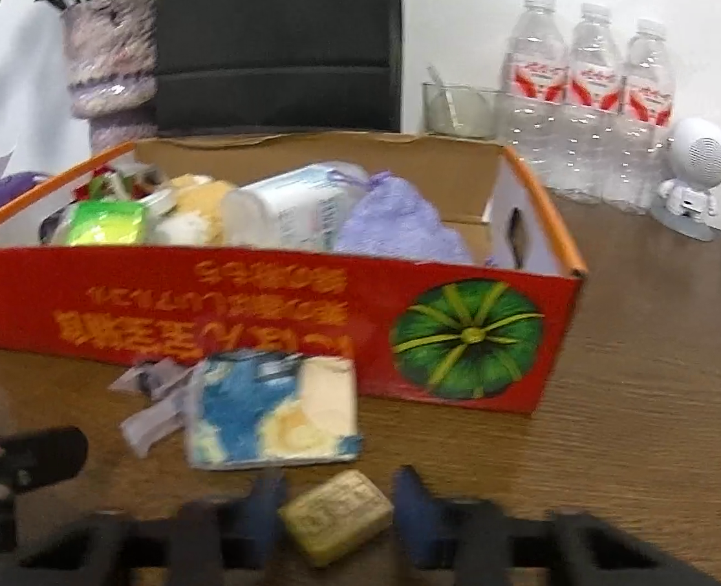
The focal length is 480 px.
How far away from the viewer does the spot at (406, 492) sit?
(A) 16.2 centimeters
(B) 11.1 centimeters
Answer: B
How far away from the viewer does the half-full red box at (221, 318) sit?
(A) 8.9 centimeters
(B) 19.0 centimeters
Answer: B
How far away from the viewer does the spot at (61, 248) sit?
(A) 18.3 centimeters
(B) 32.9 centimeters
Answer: A
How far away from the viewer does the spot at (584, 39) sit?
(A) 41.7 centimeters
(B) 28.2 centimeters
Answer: A
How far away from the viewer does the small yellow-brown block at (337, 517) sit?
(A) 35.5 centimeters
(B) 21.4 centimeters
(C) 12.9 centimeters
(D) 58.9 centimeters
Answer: C
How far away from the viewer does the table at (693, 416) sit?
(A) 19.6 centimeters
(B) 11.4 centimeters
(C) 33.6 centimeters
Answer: A
